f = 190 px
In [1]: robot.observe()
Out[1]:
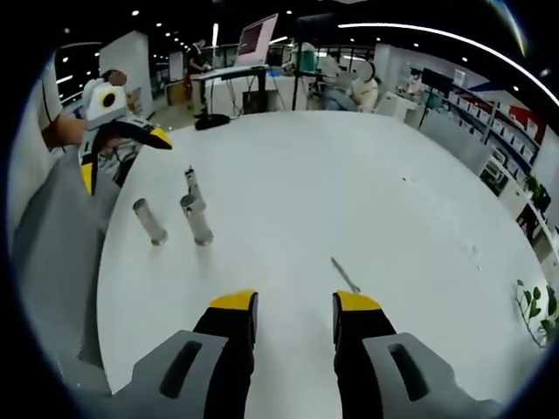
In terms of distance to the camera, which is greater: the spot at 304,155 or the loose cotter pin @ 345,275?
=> The spot at 304,155
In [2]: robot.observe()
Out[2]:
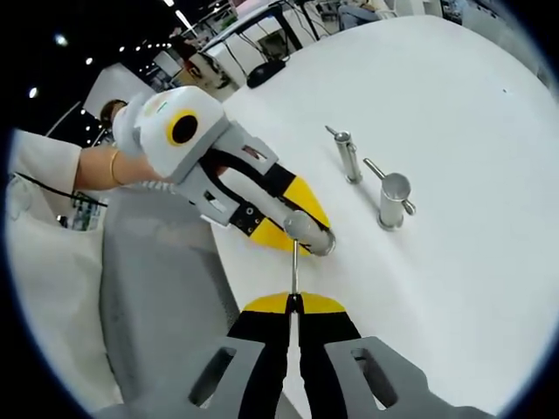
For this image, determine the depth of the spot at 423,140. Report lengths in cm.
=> 15.7 cm
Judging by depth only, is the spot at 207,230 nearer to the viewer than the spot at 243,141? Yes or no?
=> No
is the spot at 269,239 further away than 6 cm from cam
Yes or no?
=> Yes
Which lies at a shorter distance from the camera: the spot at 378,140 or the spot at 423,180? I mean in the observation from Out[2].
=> The spot at 423,180
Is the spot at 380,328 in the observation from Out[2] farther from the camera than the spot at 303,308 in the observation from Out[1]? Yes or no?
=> No
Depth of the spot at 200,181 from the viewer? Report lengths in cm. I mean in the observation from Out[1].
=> 29.0 cm
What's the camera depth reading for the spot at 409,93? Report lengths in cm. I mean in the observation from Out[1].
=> 295.6 cm
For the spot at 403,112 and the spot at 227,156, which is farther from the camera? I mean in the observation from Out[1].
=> The spot at 403,112
